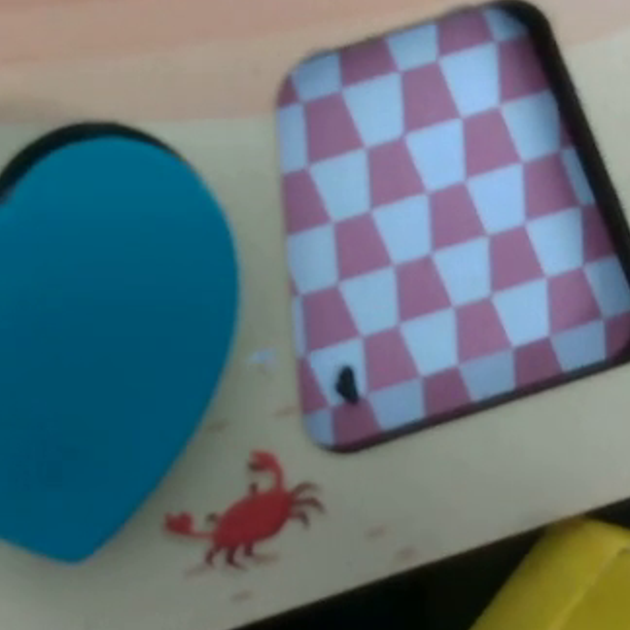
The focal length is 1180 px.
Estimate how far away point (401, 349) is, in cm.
10.8
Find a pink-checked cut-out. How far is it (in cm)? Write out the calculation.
Location: (461, 279)
Edges: (367, 42), (485, 404)
Size in pixels = √((485 - 367)² + (404 - 42)²) = 381 px
True size ≈ 3.4 cm
Depth = focal length · true size / size in pixels = 1180 · 3.4 / 381 = 10.5 cm
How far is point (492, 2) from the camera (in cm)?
10.2
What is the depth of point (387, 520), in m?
0.11
